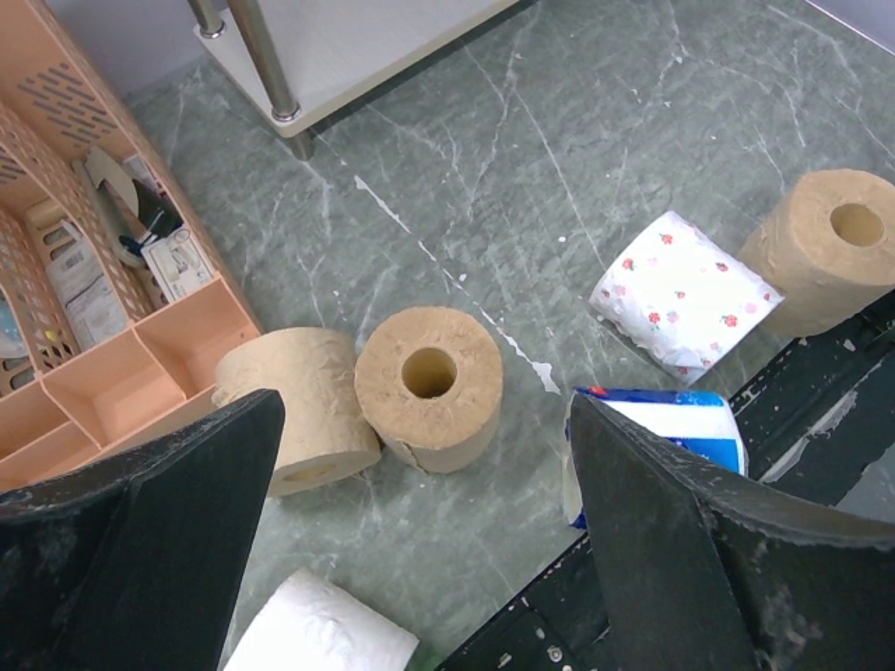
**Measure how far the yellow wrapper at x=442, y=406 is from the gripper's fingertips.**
not visible

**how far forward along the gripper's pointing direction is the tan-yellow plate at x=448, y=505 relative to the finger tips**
not in view

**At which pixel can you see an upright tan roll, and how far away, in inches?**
x=427, y=382, 17.6 inches

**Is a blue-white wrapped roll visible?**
yes

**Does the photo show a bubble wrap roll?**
no

